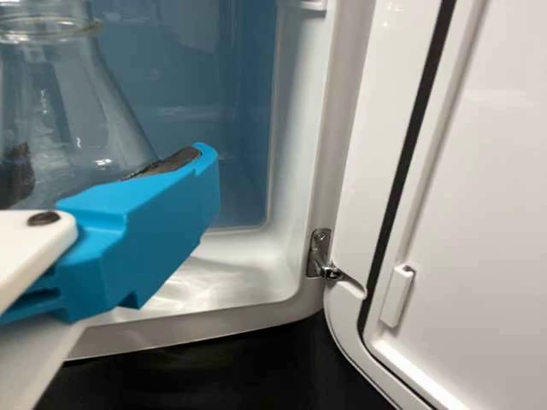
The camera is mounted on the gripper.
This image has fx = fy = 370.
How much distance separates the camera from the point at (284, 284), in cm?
23.9

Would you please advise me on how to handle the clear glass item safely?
Please grip it gently but securely and keep it from knocking against hard surfaces, as glass can break.

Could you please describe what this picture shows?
A blue and white gripper is holding a clear glass flask in front of an open white compartment with a blue interior back wall and a metal hinge.

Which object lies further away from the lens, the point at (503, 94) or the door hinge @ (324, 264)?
door hinge @ (324, 264)

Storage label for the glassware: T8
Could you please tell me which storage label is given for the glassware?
The storage label given for the glassware is T8.

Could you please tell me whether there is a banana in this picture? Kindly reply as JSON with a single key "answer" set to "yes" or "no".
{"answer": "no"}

